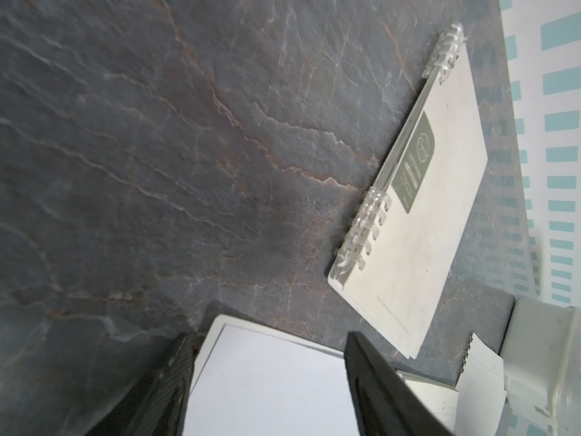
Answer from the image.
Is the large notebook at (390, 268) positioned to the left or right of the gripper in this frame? In this image, the large notebook at (390, 268) sits on the gripper's right.
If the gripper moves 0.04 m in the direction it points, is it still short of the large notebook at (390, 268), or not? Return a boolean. True
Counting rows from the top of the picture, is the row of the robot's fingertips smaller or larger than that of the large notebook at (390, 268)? The row number is larger for the robot's fingertips.
